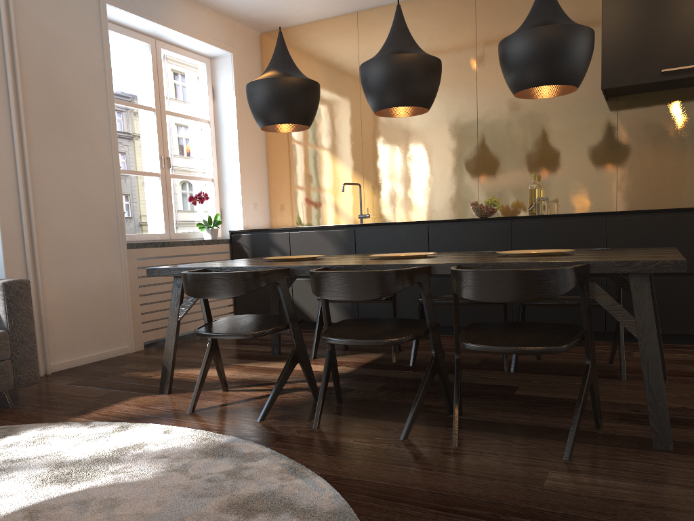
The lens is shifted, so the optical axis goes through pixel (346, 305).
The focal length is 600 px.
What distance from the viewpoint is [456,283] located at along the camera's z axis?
7.16 ft

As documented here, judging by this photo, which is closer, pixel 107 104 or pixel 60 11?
pixel 60 11

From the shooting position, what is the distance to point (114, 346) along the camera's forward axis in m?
4.34

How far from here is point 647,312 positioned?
217cm

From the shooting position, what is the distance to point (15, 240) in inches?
144

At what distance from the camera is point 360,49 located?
5.41m

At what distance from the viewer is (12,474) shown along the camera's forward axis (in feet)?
7.00

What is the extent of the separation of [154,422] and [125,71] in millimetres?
21206

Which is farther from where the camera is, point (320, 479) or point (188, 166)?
point (188, 166)

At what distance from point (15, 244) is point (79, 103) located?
1.09m

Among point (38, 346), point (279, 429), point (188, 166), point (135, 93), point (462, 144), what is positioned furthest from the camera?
point (188, 166)

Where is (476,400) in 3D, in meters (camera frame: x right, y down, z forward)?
(0.61, 0.45, 2.85)

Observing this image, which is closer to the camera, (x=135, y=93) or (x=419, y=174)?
(x=419, y=174)

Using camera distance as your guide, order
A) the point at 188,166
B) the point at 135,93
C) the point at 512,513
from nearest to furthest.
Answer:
the point at 512,513, the point at 135,93, the point at 188,166

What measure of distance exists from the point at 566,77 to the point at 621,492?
1.71 metres

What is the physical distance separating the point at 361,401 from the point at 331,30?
13.0 feet

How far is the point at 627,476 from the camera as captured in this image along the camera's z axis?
1.93 m

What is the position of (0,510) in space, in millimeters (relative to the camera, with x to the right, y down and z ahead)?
(-1067, 630, 1845)

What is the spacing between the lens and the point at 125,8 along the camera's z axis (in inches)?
171

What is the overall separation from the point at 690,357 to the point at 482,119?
8.27 feet

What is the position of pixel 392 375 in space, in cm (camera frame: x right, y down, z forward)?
(26, 40, 342)

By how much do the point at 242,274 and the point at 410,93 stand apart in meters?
1.19

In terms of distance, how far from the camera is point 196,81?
162 ft
